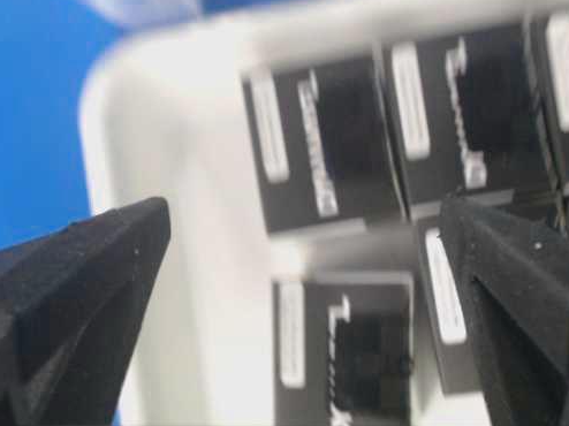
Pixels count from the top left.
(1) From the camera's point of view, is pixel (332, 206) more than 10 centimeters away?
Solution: yes
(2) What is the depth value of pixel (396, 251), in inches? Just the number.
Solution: 11.5
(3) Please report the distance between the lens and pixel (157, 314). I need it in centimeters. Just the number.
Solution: 29.2
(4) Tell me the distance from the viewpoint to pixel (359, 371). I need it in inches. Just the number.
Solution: 9.7
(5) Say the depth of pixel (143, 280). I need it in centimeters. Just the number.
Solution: 13.9
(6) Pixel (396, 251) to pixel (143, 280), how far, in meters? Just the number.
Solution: 0.169
